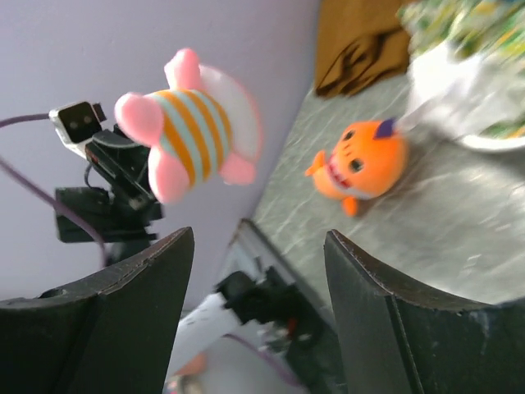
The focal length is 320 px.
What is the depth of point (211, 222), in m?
0.85
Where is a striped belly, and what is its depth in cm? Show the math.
Position in the image: (198, 129)
Opposite edges: (185, 91), (206, 179)
Size in pixels = √((206 − 185)² + (179 − 91)²) = 90 px
Physical size ≈ 8.0 cm
Distance from the camera = focal length × physical size ÷ size in pixels = 320 × 8.0 ÷ 90 = 28.4 cm
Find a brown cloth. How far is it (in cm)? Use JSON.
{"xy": [362, 37], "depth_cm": 55.7}
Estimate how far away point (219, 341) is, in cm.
83.9
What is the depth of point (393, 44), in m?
0.54
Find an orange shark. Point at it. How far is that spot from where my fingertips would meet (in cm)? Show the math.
Where the fingertips would meet: at (257, 235), depth ≈ 14.9 cm
Orange shark: at (365, 164), depth ≈ 46.0 cm
Ahead = object depth − fingertip depth = 46.0 − 14.9 = 31.1 cm
Right of the fingertips ≈ 14.3 cm
Down from the fingertips ≈ -6.3 cm
Straight-line distance = √(ahead² + right² + down²) = √(31.1² + 14.3² + (-6.3)²) = 34.8 cm
